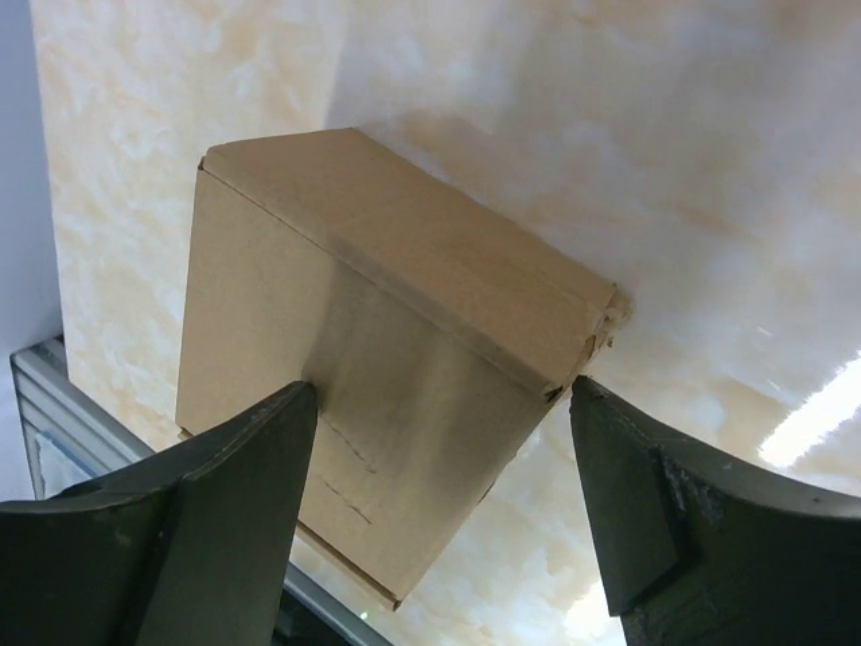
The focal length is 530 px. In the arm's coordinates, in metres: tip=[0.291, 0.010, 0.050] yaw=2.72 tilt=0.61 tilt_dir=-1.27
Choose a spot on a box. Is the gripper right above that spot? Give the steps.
Box: pixel (347, 275)
Spot straight below the gripper: (440, 391)
Offset right in the picture ≈ -0.016 m
Offset up in the picture ≈ 0.038 m
Picture right, in the arm's axes = (cos(yaw), sin(yaw)) = (cos(2.72), sin(2.72)) = (-0.912, 0.409)
Picture up, in the arm's axes = (-sin(yaw), cos(yaw)) = (-0.409, -0.912)
Move = offset right * picture right + offset up * picture up = -0.016 * (-0.912, 0.409) + 0.038 * (-0.409, -0.912) = (-0.001, -0.041) m
Goal = tip + move = (0.291, 0.010) + (-0.001, -0.041) = (0.290, -0.031) m
Distance to move = sqrt((-0.001)^2 + (-0.041)^2) = 0.041 m
Lined up (within 0.02 m)? 0.041 >= 0.02, so no
